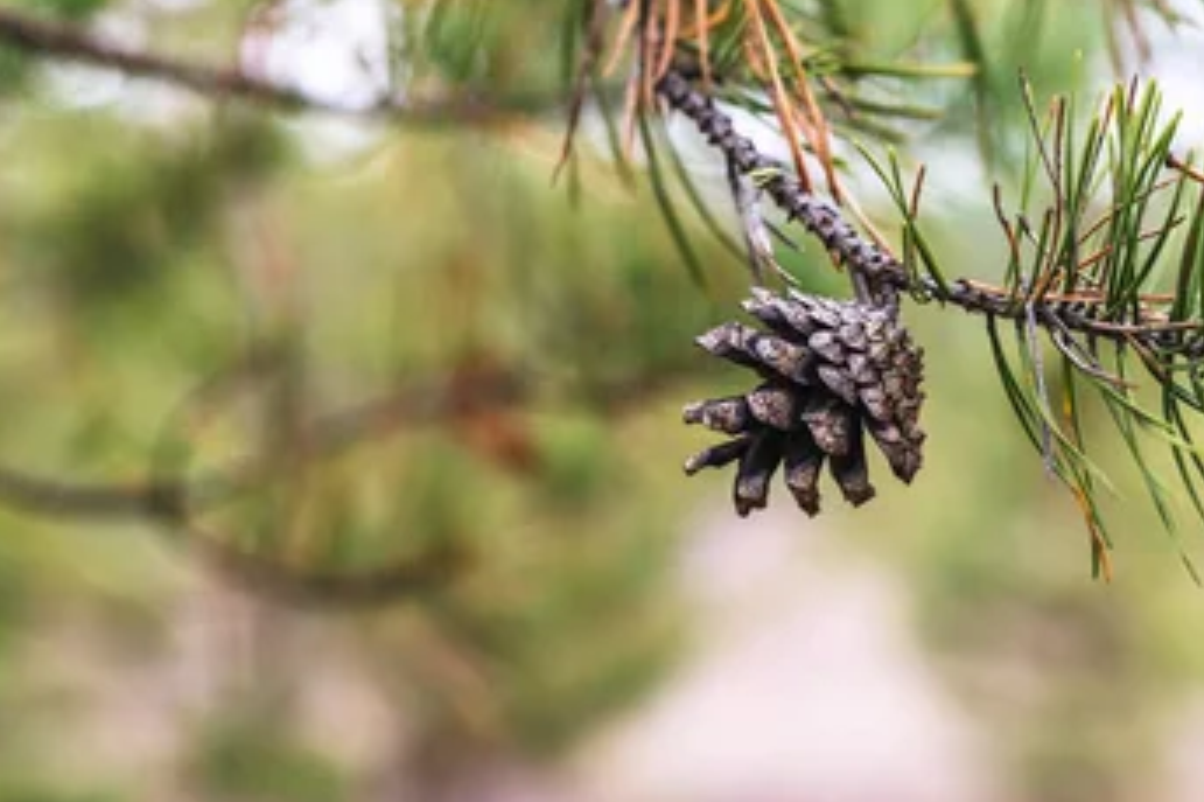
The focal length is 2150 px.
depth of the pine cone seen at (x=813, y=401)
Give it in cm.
35.0 cm
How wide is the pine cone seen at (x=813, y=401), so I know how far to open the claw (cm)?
4.2 cm
